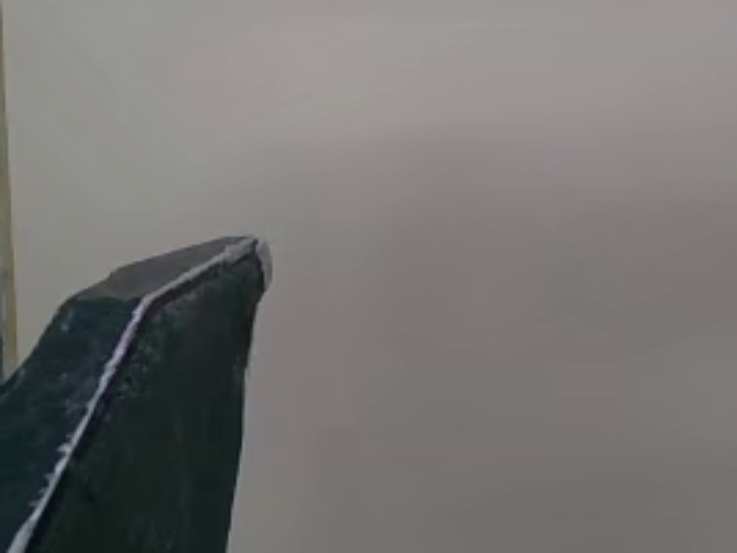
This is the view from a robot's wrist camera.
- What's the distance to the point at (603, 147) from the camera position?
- ~150 mm
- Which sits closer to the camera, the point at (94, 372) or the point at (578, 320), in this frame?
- the point at (94, 372)
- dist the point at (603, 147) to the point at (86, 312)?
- ~90 mm
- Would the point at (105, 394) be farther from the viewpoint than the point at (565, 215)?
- nope
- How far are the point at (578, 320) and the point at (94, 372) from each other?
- ~77 mm
